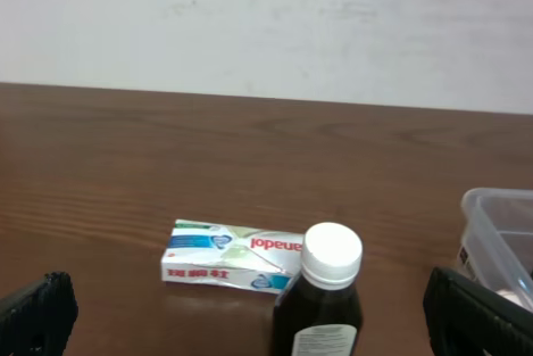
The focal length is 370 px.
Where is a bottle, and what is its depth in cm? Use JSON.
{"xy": [318, 314], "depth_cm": 19.3}
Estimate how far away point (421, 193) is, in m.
0.406
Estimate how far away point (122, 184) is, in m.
0.410
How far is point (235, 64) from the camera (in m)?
0.601
